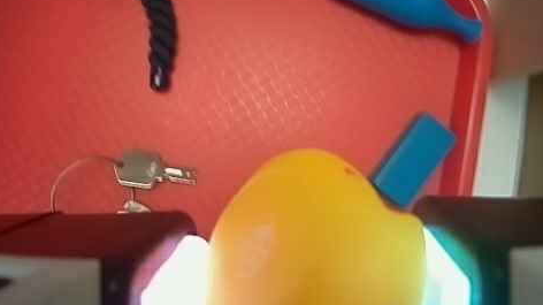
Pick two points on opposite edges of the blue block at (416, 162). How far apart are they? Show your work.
True size ≈ 3.2 cm
Opposite edges: (395, 146), (432, 174)
Size in the image = sqrt((432 - 395)^2 + (174 - 146)^2) = 46 px
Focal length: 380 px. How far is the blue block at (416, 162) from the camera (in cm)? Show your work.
Depth = focal length * true size / size in the image = 380 * 3.2 / 46 = 26.4 cm
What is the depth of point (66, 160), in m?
0.245
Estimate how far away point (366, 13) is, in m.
0.279
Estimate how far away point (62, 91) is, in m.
0.251
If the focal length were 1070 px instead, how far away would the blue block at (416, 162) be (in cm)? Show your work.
Depth = focal length * true size / size in the image = 1070 * 3.2 / 46 = 74.4 cm
